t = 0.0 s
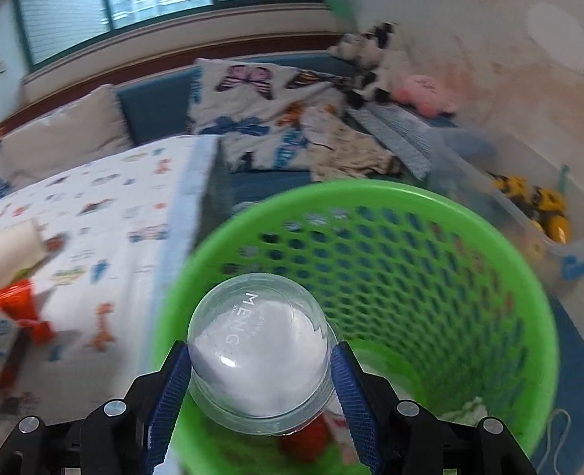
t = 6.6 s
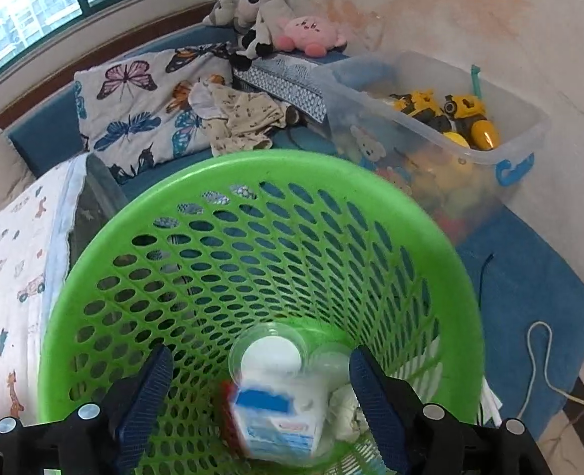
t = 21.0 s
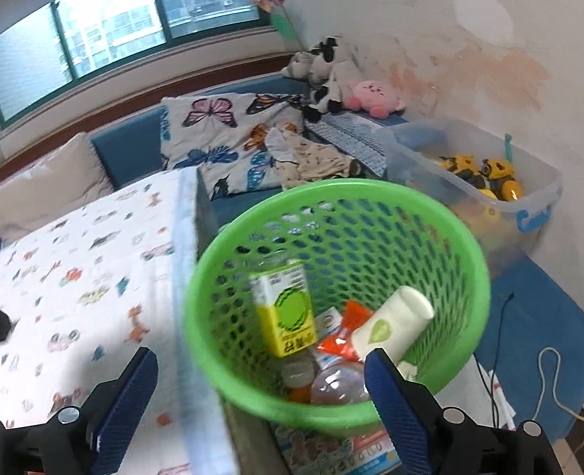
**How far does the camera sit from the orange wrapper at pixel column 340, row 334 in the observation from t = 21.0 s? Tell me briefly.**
35.5 centimeters, roughly.

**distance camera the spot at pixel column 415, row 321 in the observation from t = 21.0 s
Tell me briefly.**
30.0 centimeters from the camera.

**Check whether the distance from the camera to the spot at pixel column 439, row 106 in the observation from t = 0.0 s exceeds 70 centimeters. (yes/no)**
Yes.

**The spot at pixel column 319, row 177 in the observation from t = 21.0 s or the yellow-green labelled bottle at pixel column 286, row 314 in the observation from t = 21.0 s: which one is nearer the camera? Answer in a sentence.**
It looks like the yellow-green labelled bottle at pixel column 286, row 314 in the observation from t = 21.0 s is nearer.

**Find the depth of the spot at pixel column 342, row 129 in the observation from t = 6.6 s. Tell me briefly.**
Maybe 63.4 centimeters.

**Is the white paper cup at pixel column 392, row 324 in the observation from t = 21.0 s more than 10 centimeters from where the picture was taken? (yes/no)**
Yes.

